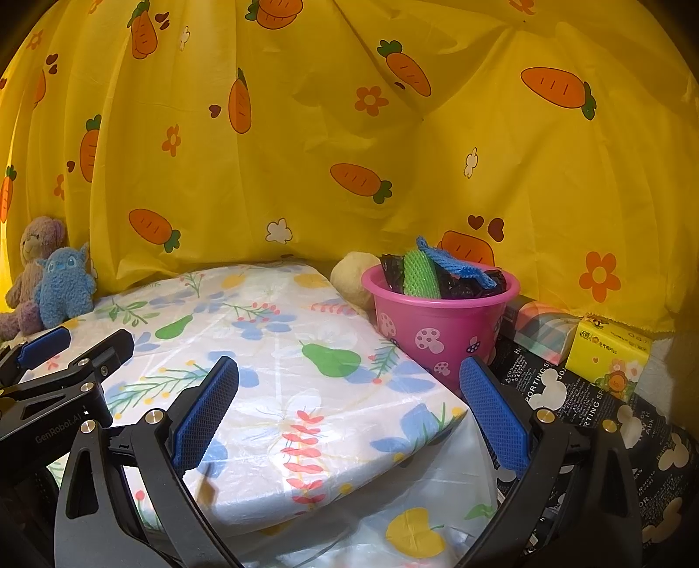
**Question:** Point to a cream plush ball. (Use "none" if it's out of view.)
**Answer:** <350, 278>

